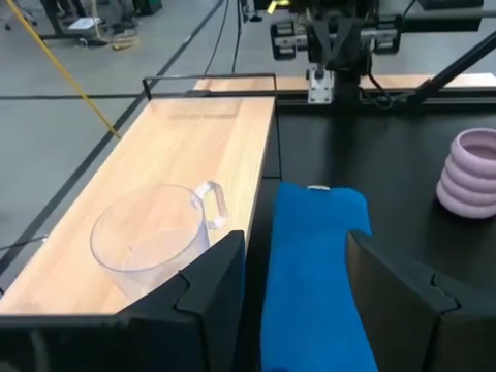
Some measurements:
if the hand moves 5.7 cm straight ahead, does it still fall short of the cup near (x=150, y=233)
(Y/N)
Y
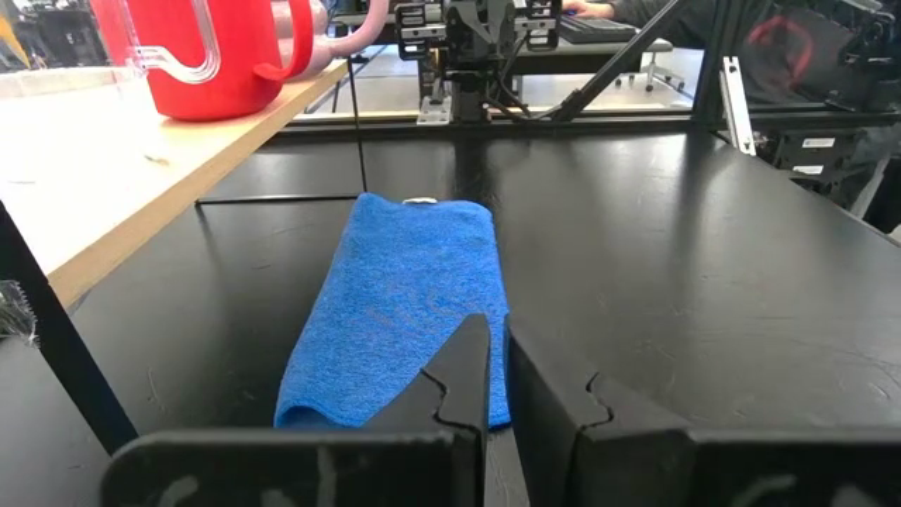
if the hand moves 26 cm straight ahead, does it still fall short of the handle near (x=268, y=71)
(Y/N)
N
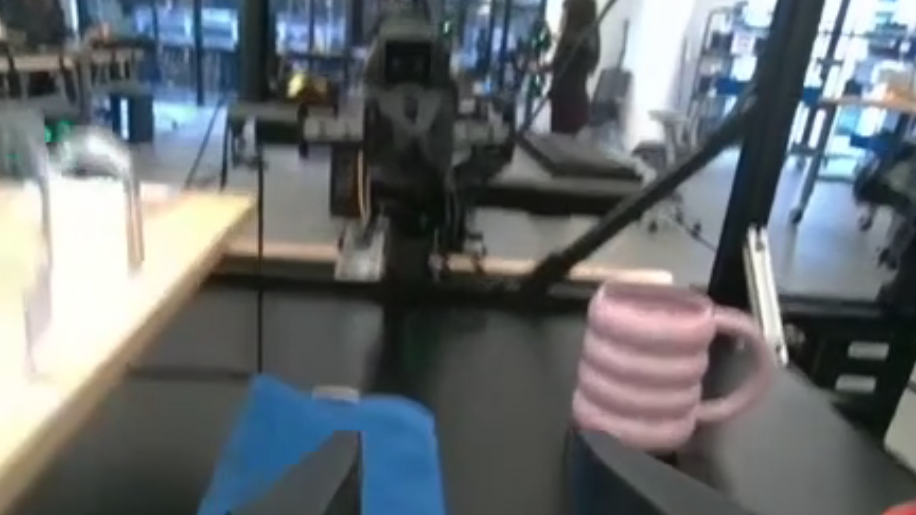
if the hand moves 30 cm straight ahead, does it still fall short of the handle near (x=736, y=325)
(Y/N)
Y
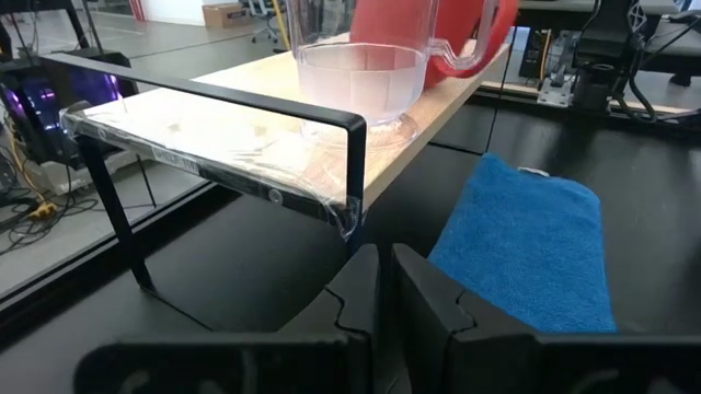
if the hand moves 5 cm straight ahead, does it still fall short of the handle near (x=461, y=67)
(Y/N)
Y
